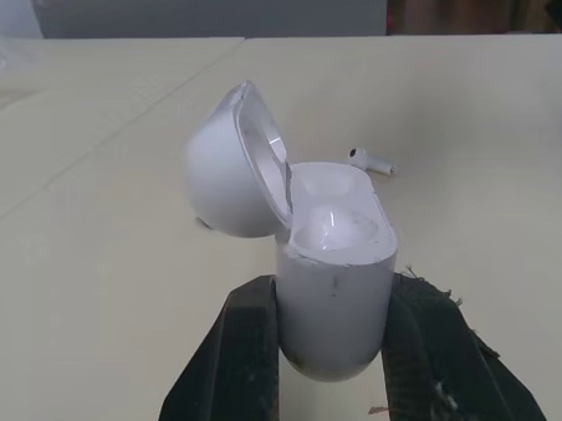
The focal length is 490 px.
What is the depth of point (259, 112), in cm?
9.0
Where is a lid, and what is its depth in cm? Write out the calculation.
Pixel: (236, 165)
Endpoints: (221, 104), (252, 237)
Size in the image = √((252 - 221)² + (237 - 104)²) = 137 px
Real size ≈ 2.3 cm
Depth = focal length × real size / size in the image = 490 × 2.3 / 137 = 8.2 cm
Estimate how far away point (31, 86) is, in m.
0.496
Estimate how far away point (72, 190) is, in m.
0.304
